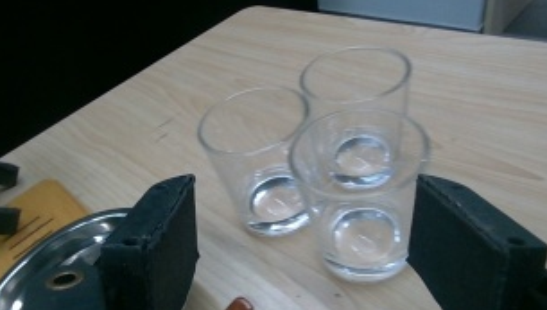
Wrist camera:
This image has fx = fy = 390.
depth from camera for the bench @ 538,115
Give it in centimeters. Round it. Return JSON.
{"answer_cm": 32}
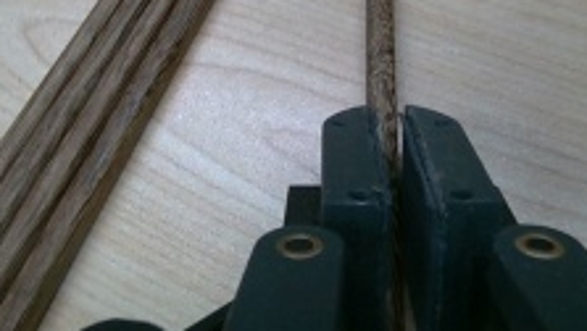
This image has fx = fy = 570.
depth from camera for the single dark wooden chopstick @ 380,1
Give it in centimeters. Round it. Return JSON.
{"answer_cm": 13}
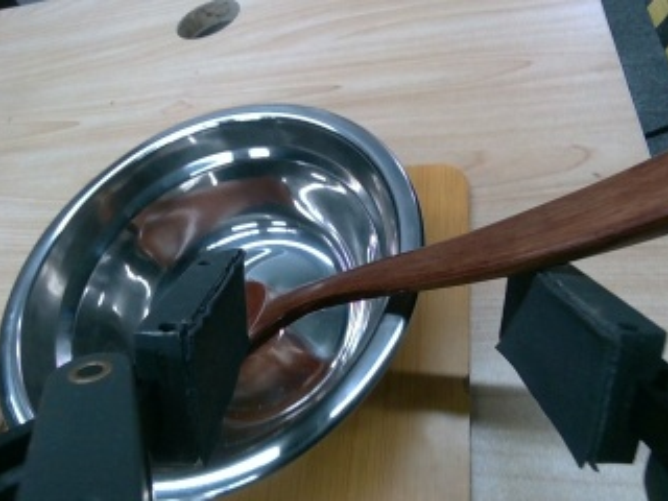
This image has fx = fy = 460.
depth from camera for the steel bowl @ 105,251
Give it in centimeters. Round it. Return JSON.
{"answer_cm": 17}
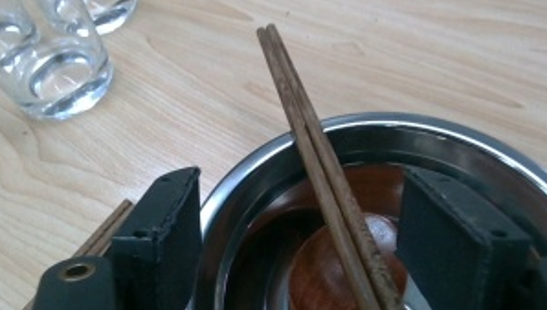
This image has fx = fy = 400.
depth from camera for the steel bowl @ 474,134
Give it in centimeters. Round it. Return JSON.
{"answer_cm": 15}
